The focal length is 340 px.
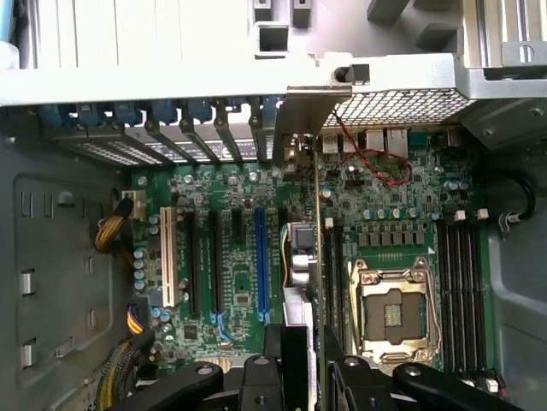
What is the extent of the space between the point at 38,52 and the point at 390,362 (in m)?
0.445

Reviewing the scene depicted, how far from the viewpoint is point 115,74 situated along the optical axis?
0.154 meters

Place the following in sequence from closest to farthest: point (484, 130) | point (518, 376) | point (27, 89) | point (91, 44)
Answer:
point (27, 89), point (484, 130), point (518, 376), point (91, 44)

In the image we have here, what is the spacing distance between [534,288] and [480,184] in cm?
9.8

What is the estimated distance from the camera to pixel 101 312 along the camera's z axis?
0.846 ft

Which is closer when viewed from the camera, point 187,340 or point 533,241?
point 533,241

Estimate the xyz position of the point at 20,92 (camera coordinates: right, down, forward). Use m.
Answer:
(-0.116, -0.054, 0.153)

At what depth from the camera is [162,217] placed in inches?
11.45

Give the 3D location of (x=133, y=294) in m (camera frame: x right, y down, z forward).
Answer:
(-0.125, 0.077, 0.302)

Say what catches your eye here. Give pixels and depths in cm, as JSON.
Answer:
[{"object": "CPU socket", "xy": [394, 312], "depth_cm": 30.0}]

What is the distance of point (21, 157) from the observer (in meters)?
0.180

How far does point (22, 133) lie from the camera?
18.1 centimetres

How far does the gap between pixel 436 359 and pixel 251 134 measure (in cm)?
25.7

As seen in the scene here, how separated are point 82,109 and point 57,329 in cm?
13.4

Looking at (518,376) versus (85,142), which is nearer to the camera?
(85,142)

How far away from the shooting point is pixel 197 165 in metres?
0.307

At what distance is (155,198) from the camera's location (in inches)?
12.00

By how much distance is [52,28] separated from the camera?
32.8cm
